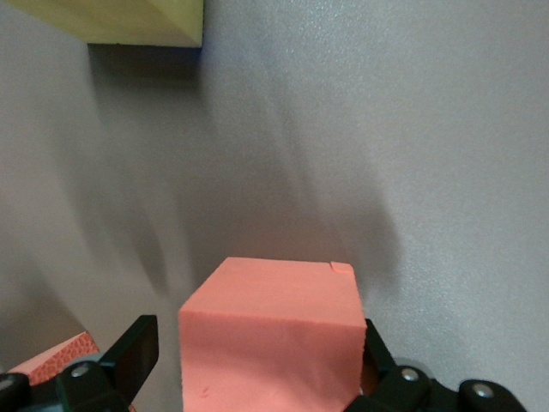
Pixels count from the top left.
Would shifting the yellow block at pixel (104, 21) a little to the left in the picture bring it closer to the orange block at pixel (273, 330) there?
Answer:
no
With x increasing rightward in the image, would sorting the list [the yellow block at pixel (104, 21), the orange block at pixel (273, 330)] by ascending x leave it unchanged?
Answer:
yes
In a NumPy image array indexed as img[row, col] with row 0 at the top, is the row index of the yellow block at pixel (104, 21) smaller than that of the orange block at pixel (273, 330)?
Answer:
yes
